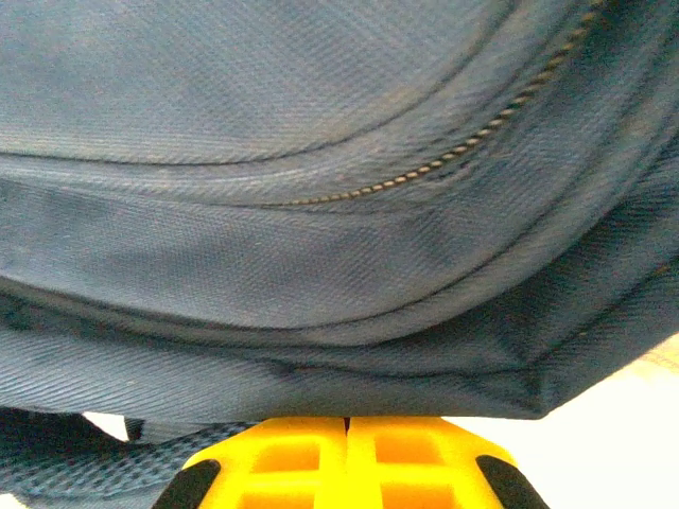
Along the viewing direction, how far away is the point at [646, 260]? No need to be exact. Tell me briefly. Roughly 68 mm from the viewpoint.
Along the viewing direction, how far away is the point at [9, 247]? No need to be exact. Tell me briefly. Roughly 79 mm from the viewpoint.
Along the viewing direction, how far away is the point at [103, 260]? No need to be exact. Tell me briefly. Roughly 78 mm from the viewpoint.
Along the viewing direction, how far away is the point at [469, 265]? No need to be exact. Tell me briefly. Roughly 68 mm from the viewpoint.
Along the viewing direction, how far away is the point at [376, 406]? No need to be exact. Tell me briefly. Roughly 77 mm from the viewpoint.
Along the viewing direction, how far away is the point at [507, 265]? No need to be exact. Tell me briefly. Roughly 69 mm from the viewpoint.
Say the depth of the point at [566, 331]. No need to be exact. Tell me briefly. Roughly 76 mm.
